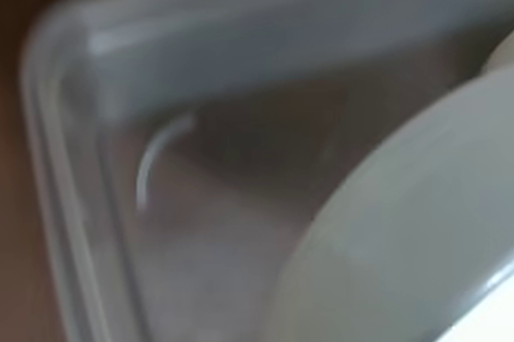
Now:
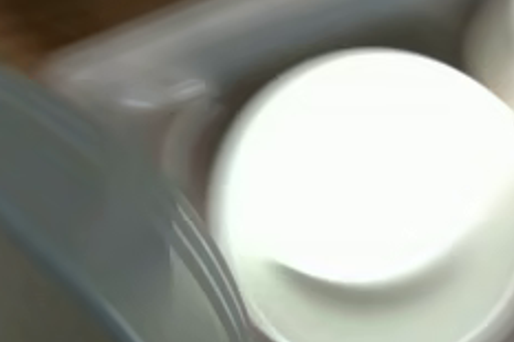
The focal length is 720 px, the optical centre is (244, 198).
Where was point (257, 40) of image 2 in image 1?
[256, 60]
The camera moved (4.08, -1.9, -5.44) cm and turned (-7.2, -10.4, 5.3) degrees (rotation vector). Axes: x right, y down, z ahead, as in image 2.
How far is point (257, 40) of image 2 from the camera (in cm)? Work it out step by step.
In image 1: (256, 60)
Lens distortion: small
Corrected for the turn = (256, 60) rotated by (7.2, 10.4, -5.3) degrees = (373, -47)
Parallax in x = 373 - 257 = 116 px
Pixels from centre = 373 - 244 = 129 px
Depth = (focal length * move right - pixels from centre * move ahead) / parallax = (720 * 4.08 - 129 * (-5.44)) / 116 = (2937.6 - (-701.76)) / 116 = 3639.36 / 116 = 31.4 cm
